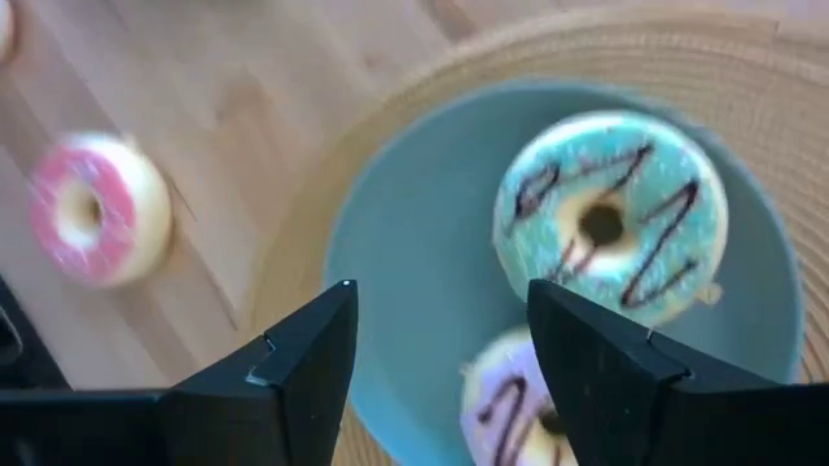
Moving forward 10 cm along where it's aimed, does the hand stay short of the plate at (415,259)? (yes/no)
no

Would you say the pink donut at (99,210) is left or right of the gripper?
left

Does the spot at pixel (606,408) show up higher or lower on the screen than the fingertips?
lower

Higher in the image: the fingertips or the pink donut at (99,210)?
the pink donut at (99,210)

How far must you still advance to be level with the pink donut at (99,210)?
120 mm

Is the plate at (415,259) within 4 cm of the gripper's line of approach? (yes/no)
yes

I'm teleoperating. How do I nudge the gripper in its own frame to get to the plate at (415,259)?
9 mm left, 25 mm down, 84 mm forward

